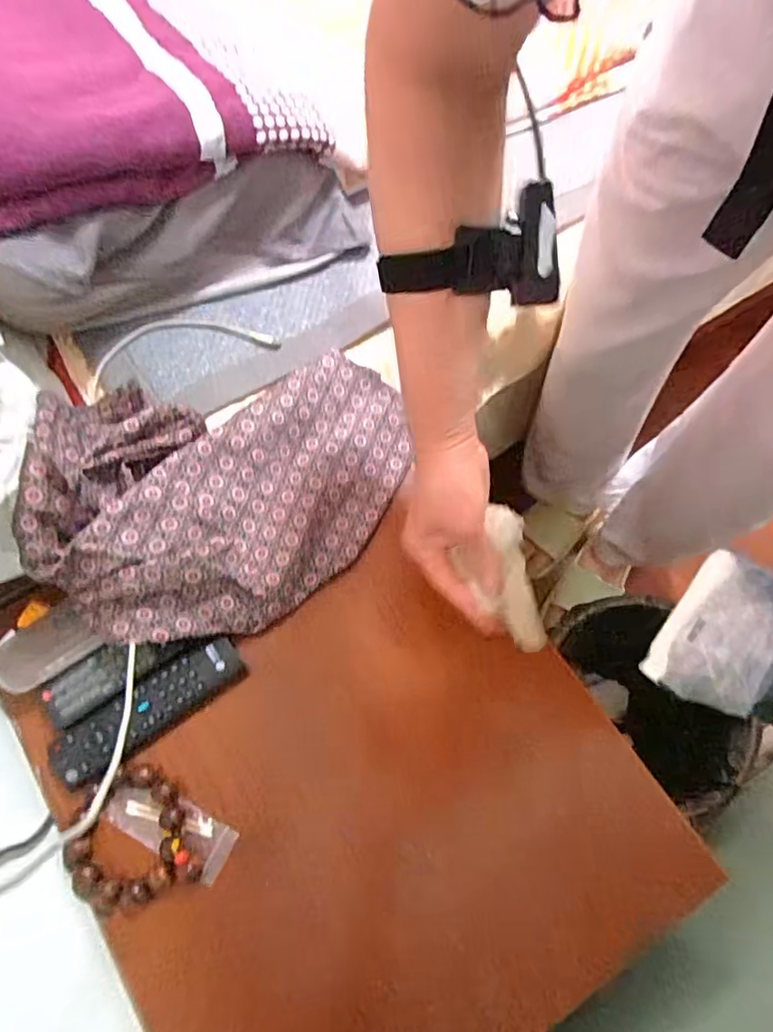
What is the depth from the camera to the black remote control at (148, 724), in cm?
45.3
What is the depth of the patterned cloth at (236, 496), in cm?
46.4
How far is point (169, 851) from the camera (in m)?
0.413
